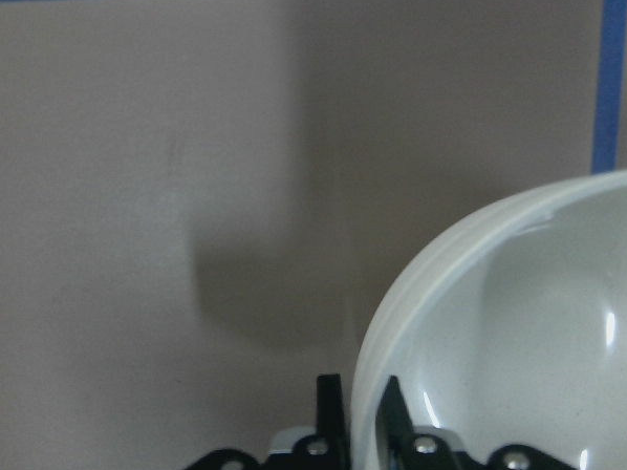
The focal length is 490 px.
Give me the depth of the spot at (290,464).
4.3in
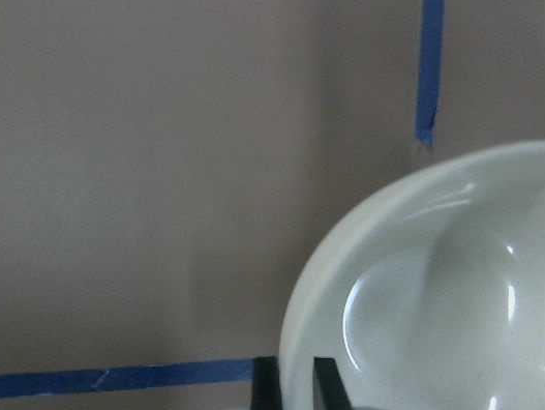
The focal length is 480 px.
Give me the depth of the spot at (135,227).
7.5in
